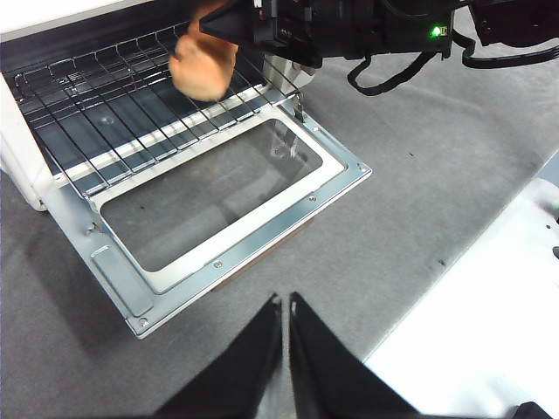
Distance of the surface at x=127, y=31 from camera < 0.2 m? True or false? False
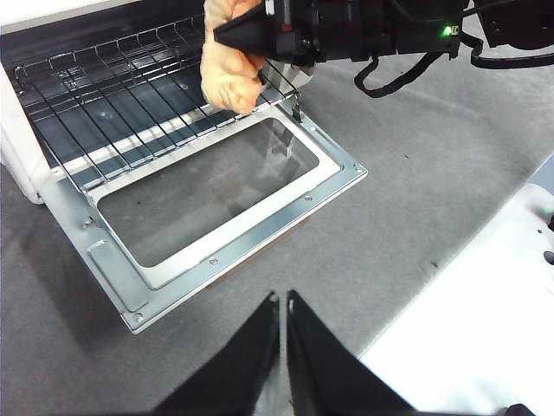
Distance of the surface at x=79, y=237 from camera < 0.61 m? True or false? True
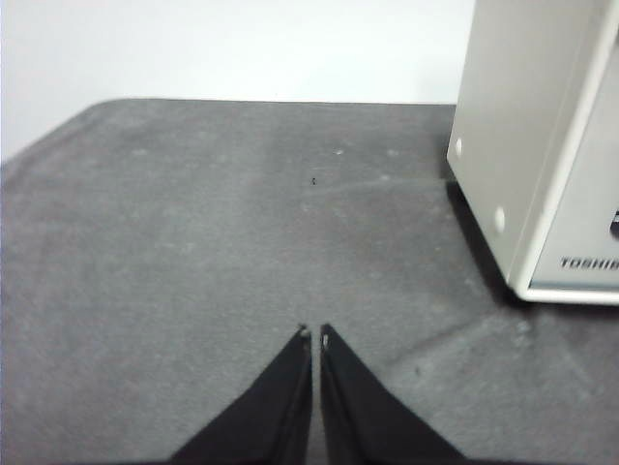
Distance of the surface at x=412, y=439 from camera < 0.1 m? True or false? True
